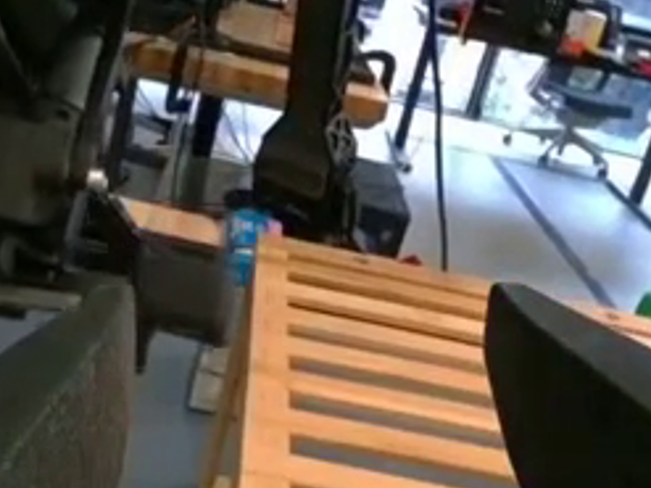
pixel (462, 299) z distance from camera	0.45 m
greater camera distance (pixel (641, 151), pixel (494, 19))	pixel (641, 151)
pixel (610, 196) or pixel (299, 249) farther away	pixel (610, 196)
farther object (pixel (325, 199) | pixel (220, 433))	pixel (325, 199)
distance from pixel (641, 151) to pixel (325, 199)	4.48 m
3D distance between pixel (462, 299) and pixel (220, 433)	0.16 m
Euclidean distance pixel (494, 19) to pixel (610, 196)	1.42 m
